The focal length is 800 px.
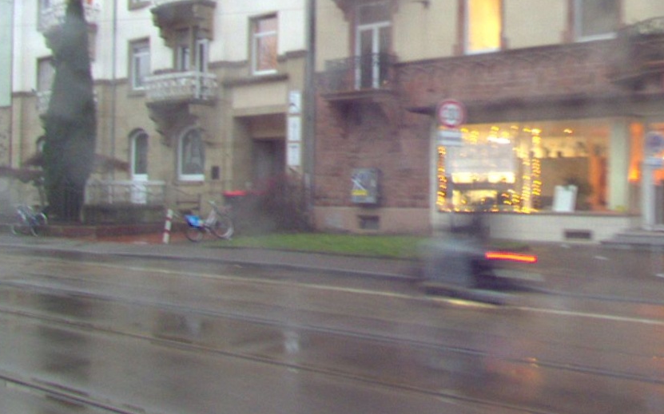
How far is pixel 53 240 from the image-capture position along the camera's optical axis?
25.0 meters

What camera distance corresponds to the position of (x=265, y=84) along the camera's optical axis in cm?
2742

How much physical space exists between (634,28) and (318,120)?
10967 mm

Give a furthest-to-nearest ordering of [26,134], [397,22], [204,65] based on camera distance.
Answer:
[26,134] → [204,65] → [397,22]

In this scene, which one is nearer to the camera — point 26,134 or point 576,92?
point 576,92

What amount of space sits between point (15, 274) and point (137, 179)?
60.1 feet

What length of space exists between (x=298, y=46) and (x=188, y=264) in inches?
407

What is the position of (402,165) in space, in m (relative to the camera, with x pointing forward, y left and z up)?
(23.65, -2.13, 1.20)

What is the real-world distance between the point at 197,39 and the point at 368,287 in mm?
18703

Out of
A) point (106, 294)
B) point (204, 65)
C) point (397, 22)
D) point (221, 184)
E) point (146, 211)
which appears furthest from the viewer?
point (204, 65)

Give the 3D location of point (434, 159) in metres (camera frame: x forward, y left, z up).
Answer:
(22.77, -2.97, 1.31)

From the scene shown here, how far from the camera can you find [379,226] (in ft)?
80.1

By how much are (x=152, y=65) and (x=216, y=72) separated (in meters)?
4.58

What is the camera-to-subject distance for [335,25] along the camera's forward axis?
83.6 feet

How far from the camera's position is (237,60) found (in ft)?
94.6

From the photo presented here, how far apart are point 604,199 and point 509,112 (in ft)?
15.6

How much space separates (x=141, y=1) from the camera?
111ft

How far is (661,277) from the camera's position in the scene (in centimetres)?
1364

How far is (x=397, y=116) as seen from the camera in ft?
77.5

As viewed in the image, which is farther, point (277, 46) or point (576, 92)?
point (277, 46)

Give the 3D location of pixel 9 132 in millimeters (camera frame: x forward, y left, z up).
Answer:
(39824, 15161, 3486)

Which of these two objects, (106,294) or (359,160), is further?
(359,160)

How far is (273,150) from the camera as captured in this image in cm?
2995
